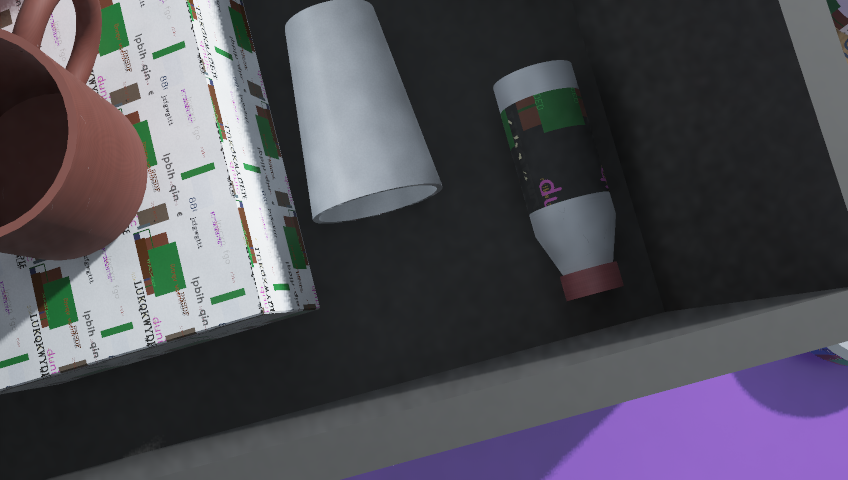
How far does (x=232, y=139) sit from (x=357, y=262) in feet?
0.37

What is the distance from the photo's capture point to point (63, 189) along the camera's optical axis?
0.30 m

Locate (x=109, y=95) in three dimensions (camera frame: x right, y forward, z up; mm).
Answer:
(-141, 389, 65)

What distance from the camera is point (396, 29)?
1.593ft

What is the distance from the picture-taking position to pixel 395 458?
0.24m

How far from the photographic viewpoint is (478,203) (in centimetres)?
47.4

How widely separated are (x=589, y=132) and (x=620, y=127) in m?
0.02

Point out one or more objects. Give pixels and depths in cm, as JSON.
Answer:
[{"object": "cup", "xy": [354, 116], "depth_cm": 41.4}]

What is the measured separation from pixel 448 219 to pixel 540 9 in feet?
0.42

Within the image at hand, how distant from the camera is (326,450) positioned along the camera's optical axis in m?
0.25

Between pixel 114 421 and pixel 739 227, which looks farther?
pixel 114 421

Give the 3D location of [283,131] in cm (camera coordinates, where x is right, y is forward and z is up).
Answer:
(-7.7, 47.8, 6.0)

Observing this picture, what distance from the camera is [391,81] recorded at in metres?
0.43

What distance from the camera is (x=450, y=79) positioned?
482 mm

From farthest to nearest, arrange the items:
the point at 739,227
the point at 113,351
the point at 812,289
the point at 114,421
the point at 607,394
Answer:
the point at 114,421, the point at 113,351, the point at 739,227, the point at 812,289, the point at 607,394

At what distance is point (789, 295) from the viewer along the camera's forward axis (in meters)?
0.30

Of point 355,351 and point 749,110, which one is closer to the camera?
point 749,110

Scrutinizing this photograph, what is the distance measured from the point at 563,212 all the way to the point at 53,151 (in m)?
0.24
